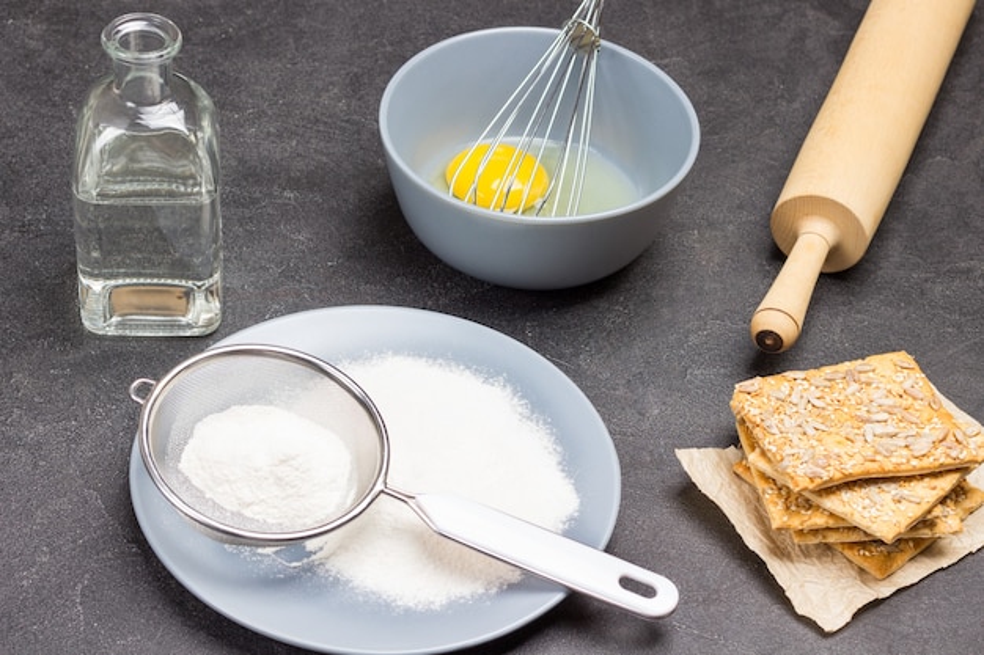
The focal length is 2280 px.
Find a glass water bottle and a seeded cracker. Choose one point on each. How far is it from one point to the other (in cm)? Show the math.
Glass water bottle: at (148, 190), depth ≈ 105.4 cm
Seeded cracker: at (844, 530), depth ≈ 99.4 cm
Gap across the image ≈ 34.8 cm
Depth gap = 105.4 - 99.4 = 6.0 cm
Total distance = √(gap across the image² + depth gap²) = √(34.8² + 6.0²) = 35.3 cm
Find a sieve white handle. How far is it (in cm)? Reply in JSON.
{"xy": [547, 553], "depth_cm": 95.1}
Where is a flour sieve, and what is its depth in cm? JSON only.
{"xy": [367, 472], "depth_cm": 98.7}
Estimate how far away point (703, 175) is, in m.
1.228
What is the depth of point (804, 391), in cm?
102.2
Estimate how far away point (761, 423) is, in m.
1.008
